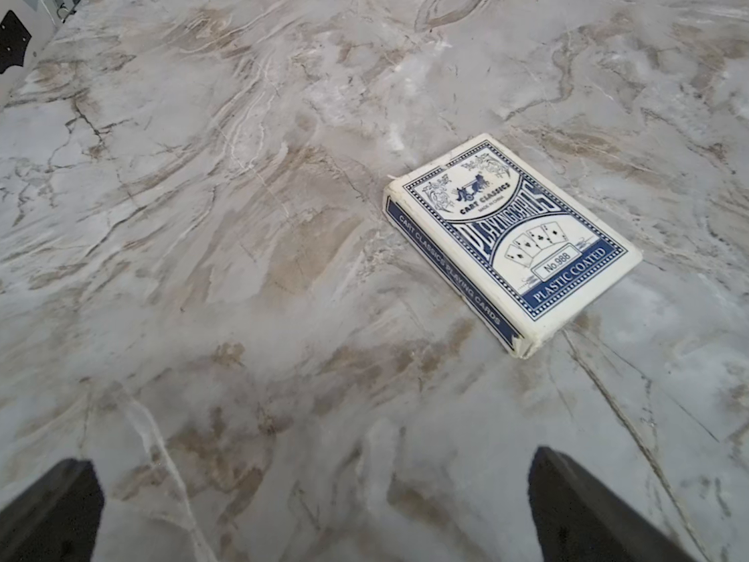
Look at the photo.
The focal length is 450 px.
Q: Do you know how wide the box is?
A: 3.5 inches
